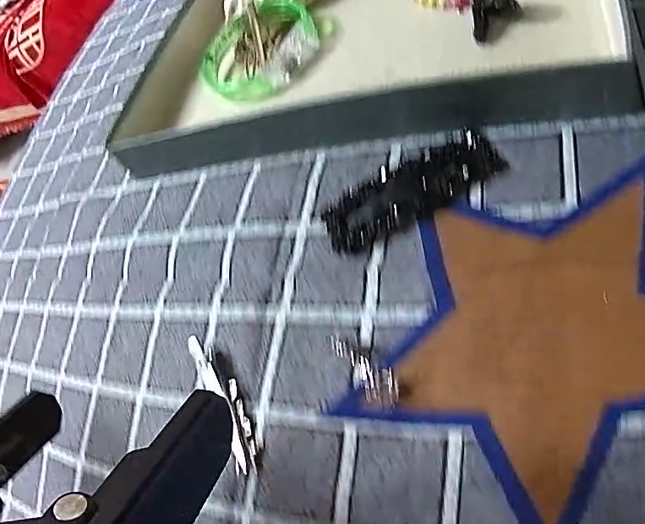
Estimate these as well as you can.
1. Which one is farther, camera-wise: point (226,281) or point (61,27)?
When point (226,281) and point (61,27) are compared by camera distance, the farther is point (61,27).
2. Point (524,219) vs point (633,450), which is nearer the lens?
Weighing point (524,219) against point (633,450) for camera distance, the nearer is point (633,450).
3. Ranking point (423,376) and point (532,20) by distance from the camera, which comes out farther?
In this photo, of point (423,376) and point (532,20), the more distant one is point (532,20).
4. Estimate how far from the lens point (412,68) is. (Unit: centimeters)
Seen from the camera, point (412,68) lies at a depth of 25.4 cm.
